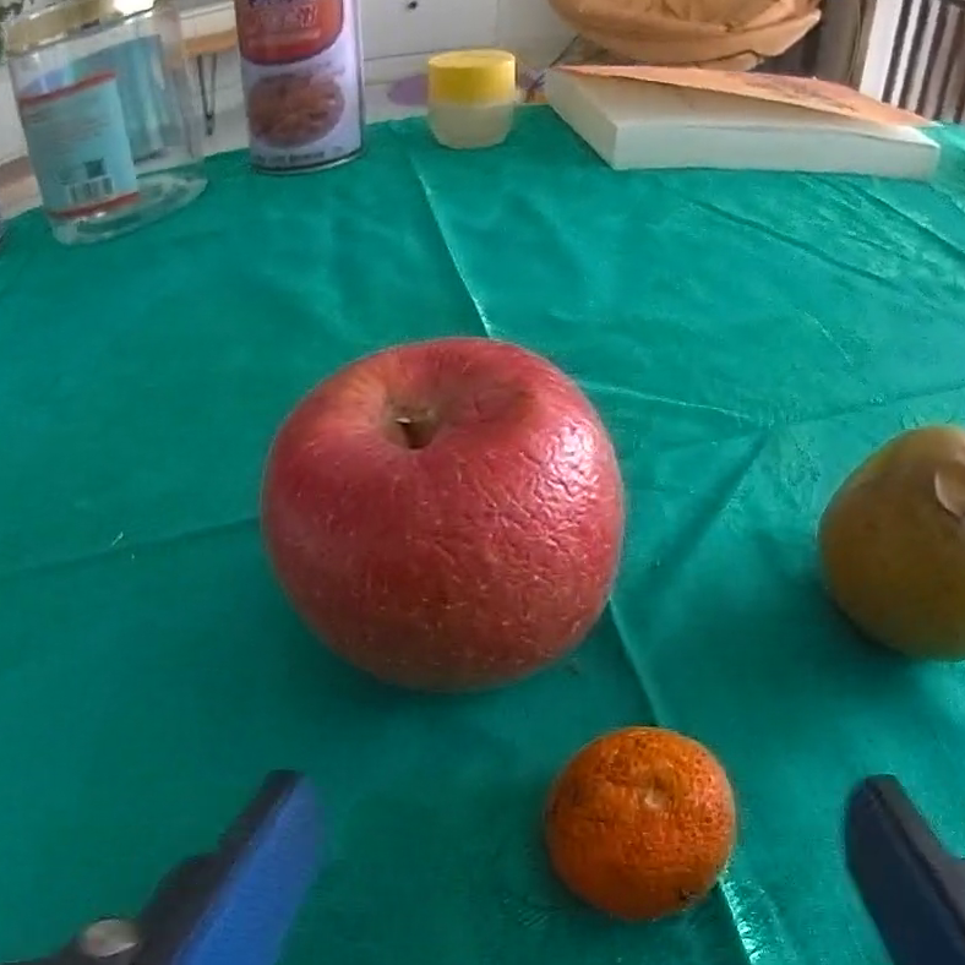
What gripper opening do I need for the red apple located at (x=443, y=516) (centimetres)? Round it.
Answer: Roughly 6 cm
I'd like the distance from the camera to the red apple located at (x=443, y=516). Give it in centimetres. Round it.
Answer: Roughly 11 cm
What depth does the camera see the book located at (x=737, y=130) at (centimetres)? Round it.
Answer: Roughly 33 cm
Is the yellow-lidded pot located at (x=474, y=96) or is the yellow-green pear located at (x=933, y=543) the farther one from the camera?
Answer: The yellow-lidded pot
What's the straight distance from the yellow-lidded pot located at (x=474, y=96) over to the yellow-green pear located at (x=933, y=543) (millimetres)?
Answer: Roughly 326 mm
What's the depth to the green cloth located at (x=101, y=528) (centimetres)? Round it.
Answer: Roughly 17 cm
